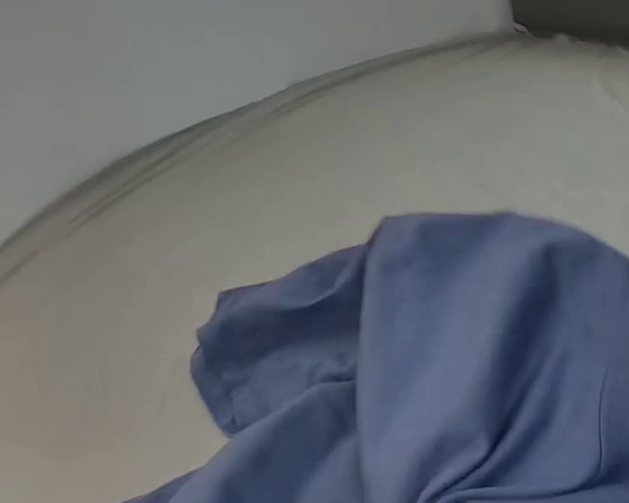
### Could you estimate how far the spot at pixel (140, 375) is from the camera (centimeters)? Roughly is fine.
It's about 30 centimeters away.

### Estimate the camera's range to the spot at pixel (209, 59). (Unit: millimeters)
Estimated at 1049 millimeters.

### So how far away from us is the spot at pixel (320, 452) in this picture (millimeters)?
The depth is 172 millimeters.

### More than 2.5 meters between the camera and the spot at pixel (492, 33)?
no

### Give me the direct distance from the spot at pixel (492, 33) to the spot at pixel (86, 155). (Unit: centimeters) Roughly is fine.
Around 120 centimeters.

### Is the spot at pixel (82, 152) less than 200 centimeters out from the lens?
yes

